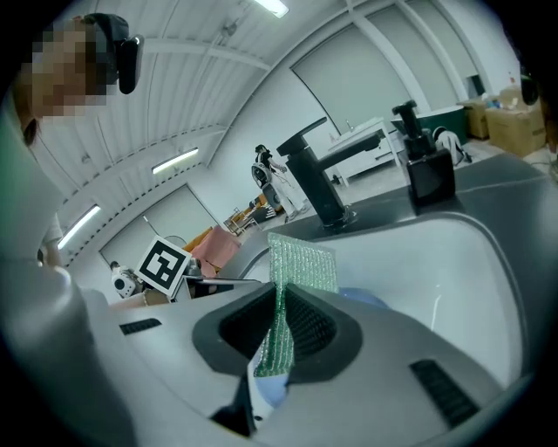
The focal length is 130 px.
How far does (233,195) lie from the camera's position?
4.593m

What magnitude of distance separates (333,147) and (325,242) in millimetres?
2204

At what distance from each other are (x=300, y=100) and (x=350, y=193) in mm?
2015

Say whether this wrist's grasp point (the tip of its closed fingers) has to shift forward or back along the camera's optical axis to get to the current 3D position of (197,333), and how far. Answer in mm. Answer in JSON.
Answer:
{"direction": "back", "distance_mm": 57}

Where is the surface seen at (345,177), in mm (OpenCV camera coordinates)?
(1147, -758, 2081)

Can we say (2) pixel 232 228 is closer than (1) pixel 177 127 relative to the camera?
No

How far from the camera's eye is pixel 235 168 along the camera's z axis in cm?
374.6

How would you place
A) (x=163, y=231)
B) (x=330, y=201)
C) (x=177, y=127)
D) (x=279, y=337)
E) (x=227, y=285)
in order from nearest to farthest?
(x=279, y=337) < (x=227, y=285) < (x=330, y=201) < (x=177, y=127) < (x=163, y=231)

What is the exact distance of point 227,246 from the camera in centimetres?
137.5

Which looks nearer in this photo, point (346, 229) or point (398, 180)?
point (346, 229)

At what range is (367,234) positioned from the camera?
191 mm

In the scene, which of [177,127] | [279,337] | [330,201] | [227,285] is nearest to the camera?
[279,337]

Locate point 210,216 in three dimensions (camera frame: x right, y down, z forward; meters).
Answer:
(-2.391, -0.154, 4.258)

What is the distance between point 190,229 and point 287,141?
4.580 metres

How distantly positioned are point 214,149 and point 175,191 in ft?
6.077

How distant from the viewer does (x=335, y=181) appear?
257.2cm

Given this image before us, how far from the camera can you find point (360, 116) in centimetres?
174.4

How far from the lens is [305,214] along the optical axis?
2326 millimetres

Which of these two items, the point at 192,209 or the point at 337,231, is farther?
the point at 192,209

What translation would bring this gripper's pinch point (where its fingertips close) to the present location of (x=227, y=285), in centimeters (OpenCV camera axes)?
(-7.3, 4.6, 7.9)

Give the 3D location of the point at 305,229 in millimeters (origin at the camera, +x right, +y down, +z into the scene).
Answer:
(62, 19, 309)

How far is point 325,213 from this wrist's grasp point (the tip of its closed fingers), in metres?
0.182

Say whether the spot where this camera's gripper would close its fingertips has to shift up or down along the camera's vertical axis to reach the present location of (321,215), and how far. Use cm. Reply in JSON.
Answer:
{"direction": "up", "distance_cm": 6.5}

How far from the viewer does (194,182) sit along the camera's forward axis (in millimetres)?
3909

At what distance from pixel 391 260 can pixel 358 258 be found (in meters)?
0.058

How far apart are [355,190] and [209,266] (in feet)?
7.237

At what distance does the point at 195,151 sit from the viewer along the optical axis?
2.576m
